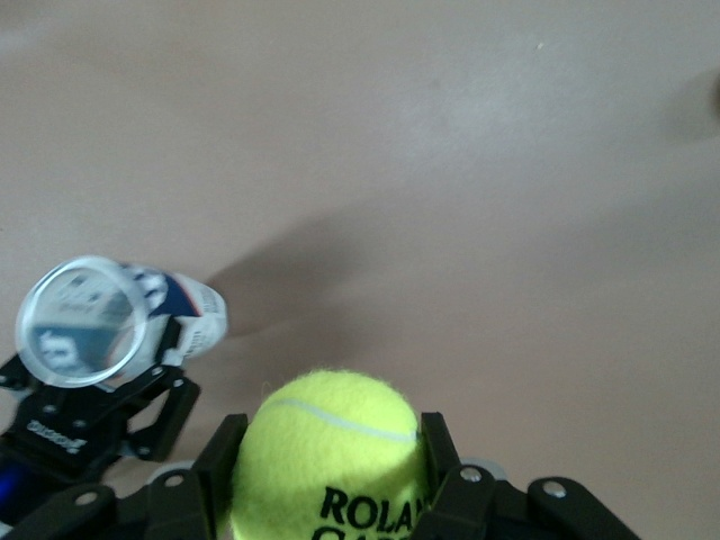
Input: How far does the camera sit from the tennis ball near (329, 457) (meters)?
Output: 0.125 m
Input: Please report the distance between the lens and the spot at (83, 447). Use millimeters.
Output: 280 mm
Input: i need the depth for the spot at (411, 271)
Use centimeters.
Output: 48.0 cm
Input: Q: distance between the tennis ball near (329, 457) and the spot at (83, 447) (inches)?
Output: 9.4 in
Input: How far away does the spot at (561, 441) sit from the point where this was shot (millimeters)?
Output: 522 mm
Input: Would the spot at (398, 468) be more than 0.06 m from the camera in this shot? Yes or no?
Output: yes
